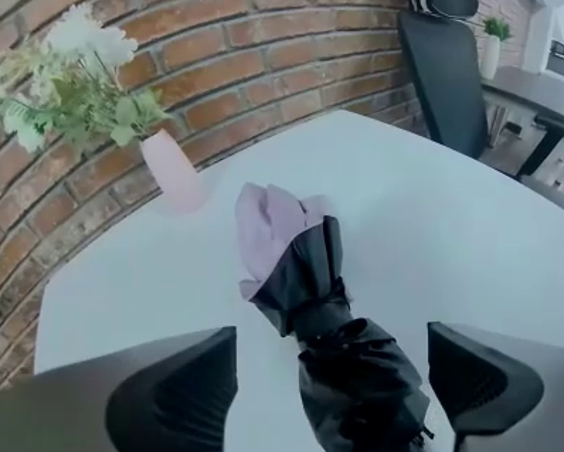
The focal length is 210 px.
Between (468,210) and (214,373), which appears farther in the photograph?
(468,210)

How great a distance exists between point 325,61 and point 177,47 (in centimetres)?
31.9

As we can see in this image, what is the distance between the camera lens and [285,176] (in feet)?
1.165

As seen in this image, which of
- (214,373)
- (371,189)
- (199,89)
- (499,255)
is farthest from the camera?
(199,89)

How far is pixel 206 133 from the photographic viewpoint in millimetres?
421

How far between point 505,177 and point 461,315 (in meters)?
0.249

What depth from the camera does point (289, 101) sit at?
0.455m

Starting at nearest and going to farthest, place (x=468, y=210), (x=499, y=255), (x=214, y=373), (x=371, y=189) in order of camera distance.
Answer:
(x=214, y=373)
(x=499, y=255)
(x=468, y=210)
(x=371, y=189)

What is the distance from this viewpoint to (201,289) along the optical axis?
25.6 cm

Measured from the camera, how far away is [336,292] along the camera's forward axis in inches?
5.71

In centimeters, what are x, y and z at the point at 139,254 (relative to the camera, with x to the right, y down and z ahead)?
(-23.7, 4.6, 34.0)

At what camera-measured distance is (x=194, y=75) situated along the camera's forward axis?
0.347m

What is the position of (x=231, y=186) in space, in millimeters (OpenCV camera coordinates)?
(-89, -69, 380)

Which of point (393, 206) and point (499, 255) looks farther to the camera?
point (393, 206)

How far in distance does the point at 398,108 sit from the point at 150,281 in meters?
0.816

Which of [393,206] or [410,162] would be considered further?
[410,162]

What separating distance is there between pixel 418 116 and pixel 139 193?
3.072 feet

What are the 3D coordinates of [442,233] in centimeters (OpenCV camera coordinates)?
(18.1, 0.9, 19.8)

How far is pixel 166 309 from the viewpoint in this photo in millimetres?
252

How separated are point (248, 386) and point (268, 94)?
49.5 cm

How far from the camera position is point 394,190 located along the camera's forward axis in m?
0.264

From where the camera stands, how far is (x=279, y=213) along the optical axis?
0.174m

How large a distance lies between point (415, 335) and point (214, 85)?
19.43 inches
